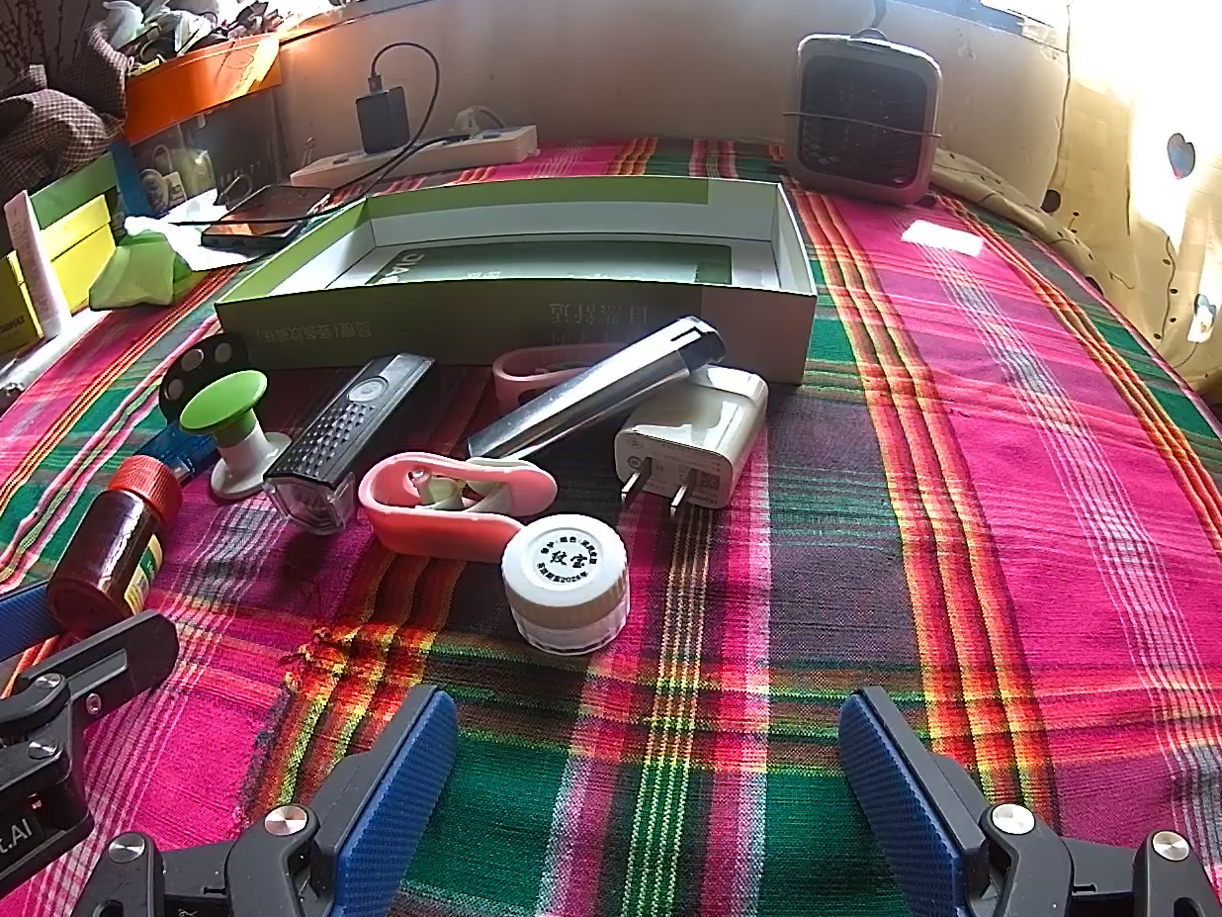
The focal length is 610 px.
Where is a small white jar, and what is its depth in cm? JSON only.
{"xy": [567, 579], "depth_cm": 12.5}
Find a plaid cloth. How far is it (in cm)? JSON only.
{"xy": [992, 517], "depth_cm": 16.2}
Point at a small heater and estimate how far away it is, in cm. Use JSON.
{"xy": [864, 118], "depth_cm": 35.0}
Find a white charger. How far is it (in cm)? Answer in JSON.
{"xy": [697, 442], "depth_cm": 15.3}
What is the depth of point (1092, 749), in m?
0.109
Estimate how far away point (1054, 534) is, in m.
0.156
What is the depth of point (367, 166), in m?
0.469
